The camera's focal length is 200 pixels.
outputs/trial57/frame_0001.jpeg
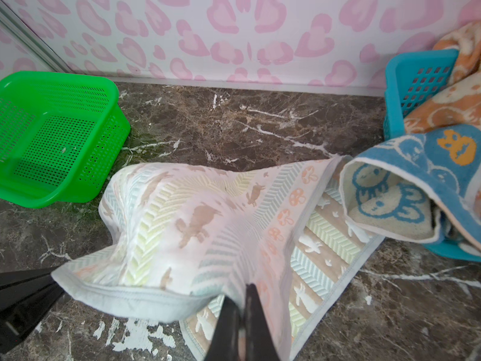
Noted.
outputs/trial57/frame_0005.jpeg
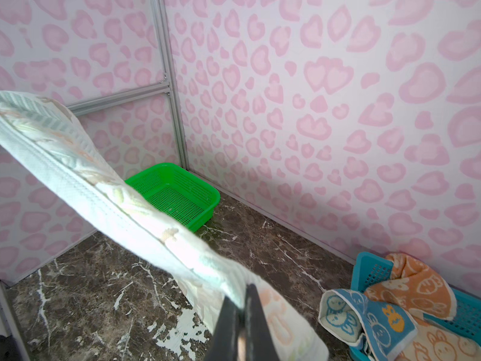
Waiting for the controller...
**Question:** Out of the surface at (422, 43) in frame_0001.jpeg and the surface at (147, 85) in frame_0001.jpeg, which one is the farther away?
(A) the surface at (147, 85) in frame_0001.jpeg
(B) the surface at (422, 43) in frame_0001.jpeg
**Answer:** A

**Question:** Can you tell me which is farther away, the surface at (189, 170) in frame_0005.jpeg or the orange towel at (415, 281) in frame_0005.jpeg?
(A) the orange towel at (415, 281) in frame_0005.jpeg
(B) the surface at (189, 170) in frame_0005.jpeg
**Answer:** B

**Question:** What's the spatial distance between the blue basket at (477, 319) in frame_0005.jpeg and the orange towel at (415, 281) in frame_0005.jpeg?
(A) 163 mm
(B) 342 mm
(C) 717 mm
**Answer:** A

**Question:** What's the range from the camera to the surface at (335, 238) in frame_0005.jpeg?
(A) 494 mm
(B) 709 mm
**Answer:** B

